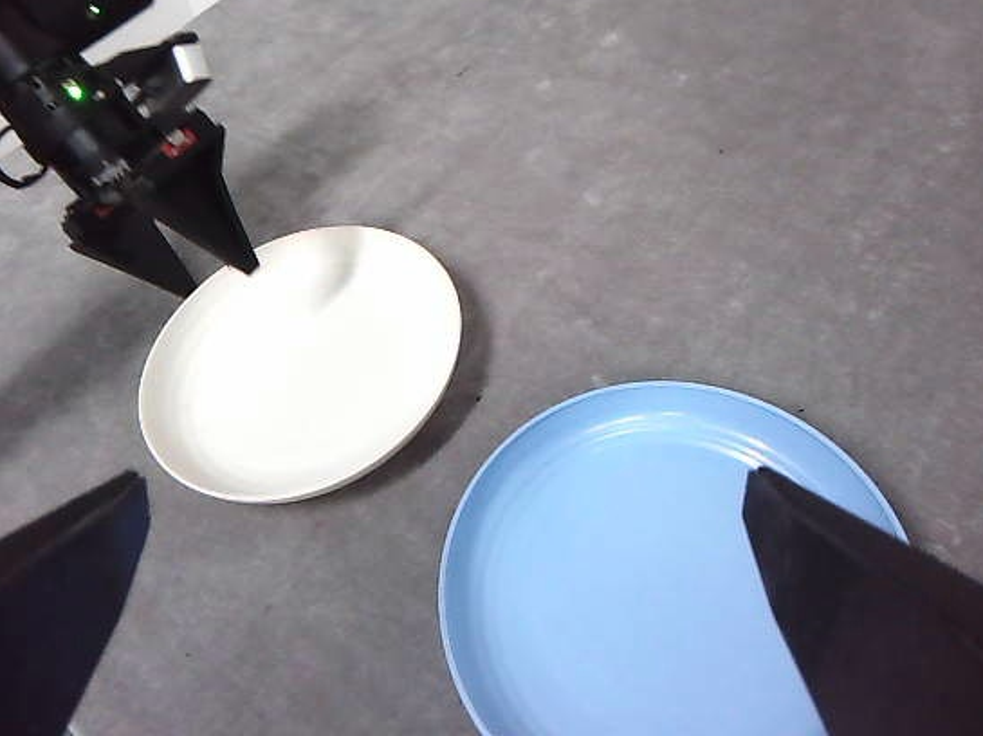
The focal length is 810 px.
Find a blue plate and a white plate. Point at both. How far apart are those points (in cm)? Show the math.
Blue plate: pixel (605, 605), depth ≈ 36.6 cm
White plate: pixel (293, 374), depth ≈ 49.2 cm
Difference across the image ≈ 18.8 cm
Depth difference = 49.2 - 36.6 = 12.6 cm
Total distance = √(difference across the image² + depth difference²) = √(18.8² + 12.6²) = 22.6 cm
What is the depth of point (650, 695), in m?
0.340
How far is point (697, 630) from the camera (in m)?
0.352
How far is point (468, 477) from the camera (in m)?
0.425
